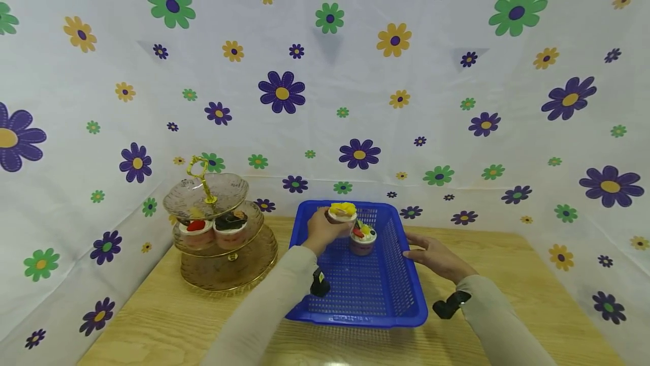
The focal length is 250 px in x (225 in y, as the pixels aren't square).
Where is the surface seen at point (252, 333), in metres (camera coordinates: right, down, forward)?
(-0.091, 0.213, 0.319)

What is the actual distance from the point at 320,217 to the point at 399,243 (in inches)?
7.88

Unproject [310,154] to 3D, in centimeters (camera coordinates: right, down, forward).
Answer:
(-3.3, -7.7, 61.8)

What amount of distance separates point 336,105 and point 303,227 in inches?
12.89

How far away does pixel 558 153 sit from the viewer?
57.1 cm

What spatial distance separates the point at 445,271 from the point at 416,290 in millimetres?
67

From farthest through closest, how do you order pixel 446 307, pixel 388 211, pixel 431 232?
pixel 431 232 → pixel 388 211 → pixel 446 307

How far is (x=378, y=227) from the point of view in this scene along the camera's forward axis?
69.5 cm

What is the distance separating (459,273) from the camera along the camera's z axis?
45.3 cm

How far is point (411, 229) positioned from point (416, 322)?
0.375m

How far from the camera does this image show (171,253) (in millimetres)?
653

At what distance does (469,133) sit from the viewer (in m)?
0.549

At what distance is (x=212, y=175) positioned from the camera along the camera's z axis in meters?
0.548

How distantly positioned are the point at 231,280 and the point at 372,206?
0.415 meters

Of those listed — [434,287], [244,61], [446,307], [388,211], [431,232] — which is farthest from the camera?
[431,232]

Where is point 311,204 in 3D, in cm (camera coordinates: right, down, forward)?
(-3.5, 6.6, 69.3)

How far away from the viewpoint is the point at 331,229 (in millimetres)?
512

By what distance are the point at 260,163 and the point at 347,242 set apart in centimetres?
33.6

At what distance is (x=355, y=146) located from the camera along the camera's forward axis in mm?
594

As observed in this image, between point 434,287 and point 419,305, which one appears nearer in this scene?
point 419,305

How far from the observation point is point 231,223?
516 millimetres

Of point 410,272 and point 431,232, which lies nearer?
point 410,272

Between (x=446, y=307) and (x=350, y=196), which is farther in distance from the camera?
(x=350, y=196)
